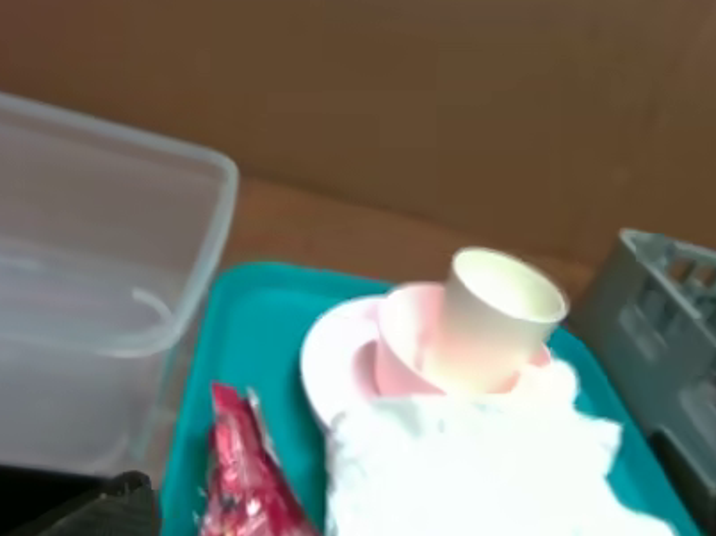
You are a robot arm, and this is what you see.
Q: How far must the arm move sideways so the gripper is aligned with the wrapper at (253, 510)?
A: 8.1 cm left.
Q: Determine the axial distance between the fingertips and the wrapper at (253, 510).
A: Approximately 11.7 cm.
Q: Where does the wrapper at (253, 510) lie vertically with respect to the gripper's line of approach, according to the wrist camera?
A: 12.4 cm down.
